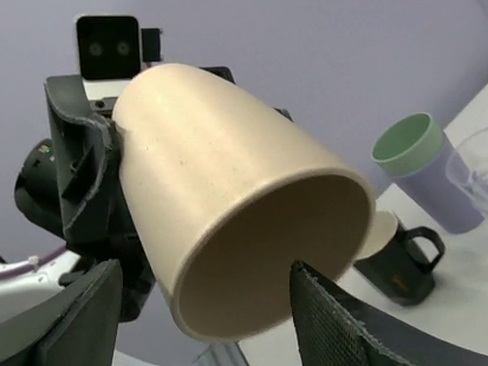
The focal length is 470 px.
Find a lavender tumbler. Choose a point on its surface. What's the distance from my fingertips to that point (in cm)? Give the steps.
Where the fingertips would meet: at (203, 261), depth ≈ 14.9 cm
Lavender tumbler: at (412, 151), depth ≈ 54.9 cm
Forward = object depth - fingertip depth = 54.9 - 14.9 = 40.0 cm
Right of the fingertips ≈ 24.4 cm
Down from the fingertips ≈ -8.2 cm
Straight-line distance = sqrt(forward^2 + right^2 + down^2) = sqrt(40.0^2 + 24.4^2 + (-8.2)^2) = 47.6 cm
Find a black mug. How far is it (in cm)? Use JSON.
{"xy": [396, 266], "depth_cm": 55.4}
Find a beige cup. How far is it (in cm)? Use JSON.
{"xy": [236, 195], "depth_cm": 12.5}
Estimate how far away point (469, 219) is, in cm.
59.9
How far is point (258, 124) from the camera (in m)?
0.149
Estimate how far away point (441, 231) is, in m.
0.646
